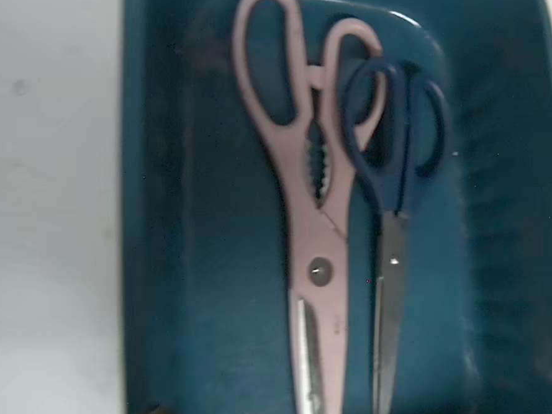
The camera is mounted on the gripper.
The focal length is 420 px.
[request] what depth is the box located at (x=539, y=180) at
[reply] It's about 16.1 centimeters away.
[request] I need the actual distance from the box located at (x=539, y=180) to the point at (x=415, y=228), not the on-screen one.
[reply] approx 6.2 centimeters
[request] How distant is the point at (x=82, y=166) from the point at (x=343, y=251)?
[reply] approx 10.8 centimeters
[request] Estimate how far from the lens the point at (x=446, y=265) is.
[reply] Looks like 20.2 centimeters.
[request] Please estimate how far the point at (x=46, y=37) lies from the point at (x=30, y=267).
[reply] Around 8.3 centimeters.
